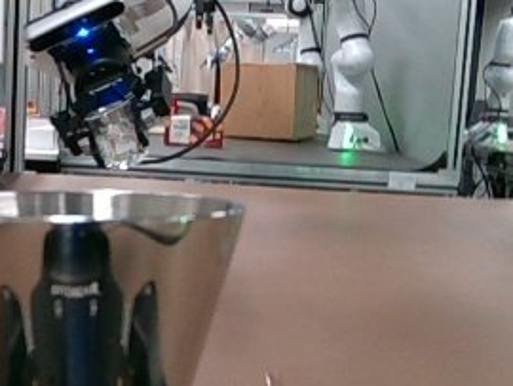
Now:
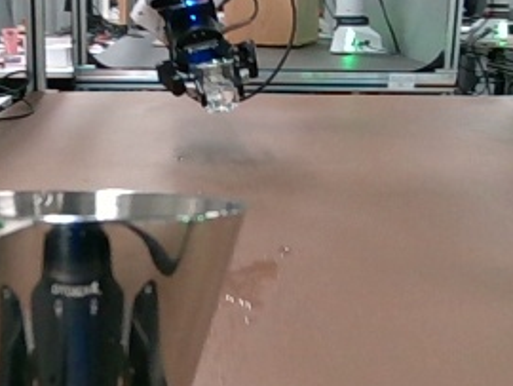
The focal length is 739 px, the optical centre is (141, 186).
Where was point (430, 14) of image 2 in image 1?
[431, 114]
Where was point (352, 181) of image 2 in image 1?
[356, 291]
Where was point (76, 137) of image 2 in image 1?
hidden
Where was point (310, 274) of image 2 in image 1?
out of view
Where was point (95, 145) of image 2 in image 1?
hidden
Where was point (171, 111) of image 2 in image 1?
hidden
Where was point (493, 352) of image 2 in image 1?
out of view
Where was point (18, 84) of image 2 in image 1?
out of view
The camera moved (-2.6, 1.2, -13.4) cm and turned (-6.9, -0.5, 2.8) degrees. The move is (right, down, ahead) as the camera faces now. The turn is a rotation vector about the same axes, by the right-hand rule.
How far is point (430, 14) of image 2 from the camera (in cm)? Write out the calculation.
Same point in image 1: (431, 114)
Lens distortion: small
With the camera's turn undone = (431, 114) rotated by (6.9, 0.5, -2.8) degrees = (438, 8)
Disparity in x = 438 - 430 = 8 px, too small to triangulate
Depth ≈ 250.8 cm
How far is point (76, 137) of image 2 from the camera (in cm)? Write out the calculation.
Same point in image 1: hidden, so can't triangulate
Depth ≈ 121.4 cm
